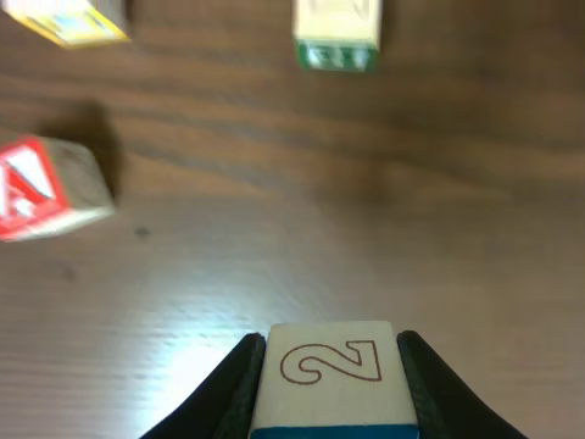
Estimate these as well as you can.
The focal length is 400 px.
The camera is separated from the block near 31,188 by 5.9 in.
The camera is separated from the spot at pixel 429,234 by 6.6 in.
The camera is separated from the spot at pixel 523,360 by 6.6 in.
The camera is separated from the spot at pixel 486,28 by 6.3 in.
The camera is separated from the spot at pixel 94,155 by 7.0 in.
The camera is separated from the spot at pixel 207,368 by 7.1 in.
